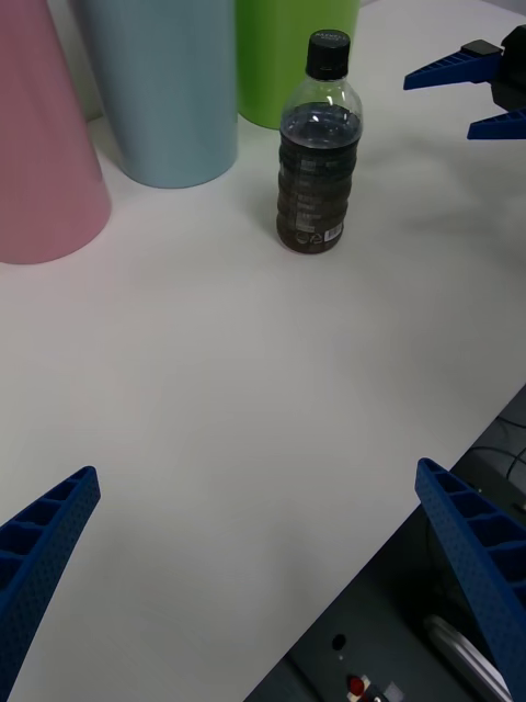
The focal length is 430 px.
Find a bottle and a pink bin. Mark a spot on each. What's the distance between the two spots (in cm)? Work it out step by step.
Bottle: at (322, 127), depth ≈ 33.5 cm
Pink bin: at (52, 187), depth ≈ 38.3 cm
Gap across the image ≈ 23.7 cm
Depth gap = 38.3 - 33.5 = 4.8 cm
Straight-line distance = √(gap across the image² + depth gap²) = √(23.7² + 4.8²) = 24.2 cm
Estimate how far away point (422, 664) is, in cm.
75.9
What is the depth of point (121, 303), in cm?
40.6
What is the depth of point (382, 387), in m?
0.354
